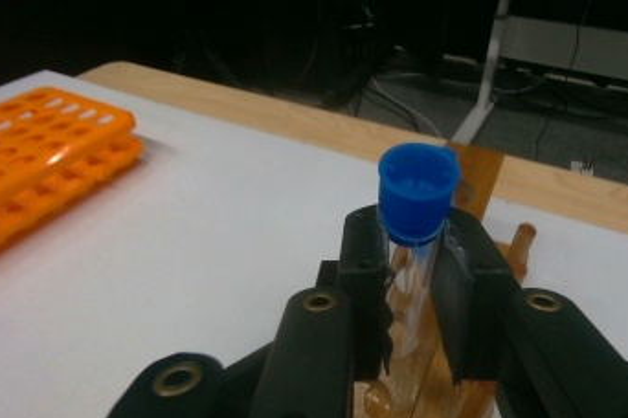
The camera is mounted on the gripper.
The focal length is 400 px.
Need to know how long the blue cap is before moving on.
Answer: around 0.020 m
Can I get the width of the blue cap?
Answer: around 0.014 m
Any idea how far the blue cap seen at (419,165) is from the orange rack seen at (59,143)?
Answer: around 0.349 m
